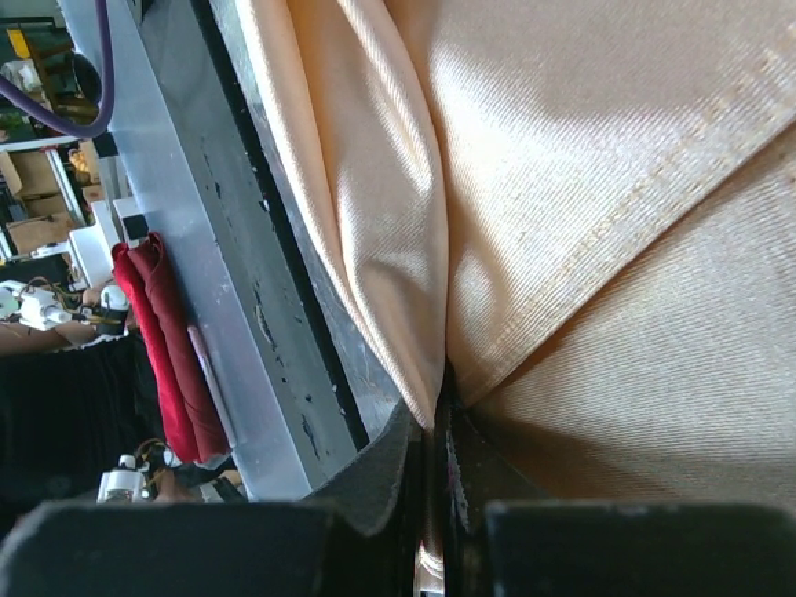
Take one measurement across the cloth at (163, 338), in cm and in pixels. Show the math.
True size ≈ 24.6 cm
Opposite edges: (135, 248), (203, 461)
Size in the image = √((203 − 135)² + (461 − 248)²) = 224 px
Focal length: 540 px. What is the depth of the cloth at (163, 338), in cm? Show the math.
Depth = focal length × true size / size in the image = 540 × 24.6 / 224 = 59.3 cm
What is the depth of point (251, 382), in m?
0.415
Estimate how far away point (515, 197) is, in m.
0.097
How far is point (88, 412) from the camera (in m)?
0.920
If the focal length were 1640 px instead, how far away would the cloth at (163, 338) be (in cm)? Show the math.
Depth = focal length × true size / size in the image = 1640 × 24.6 / 224 = 180.1 cm
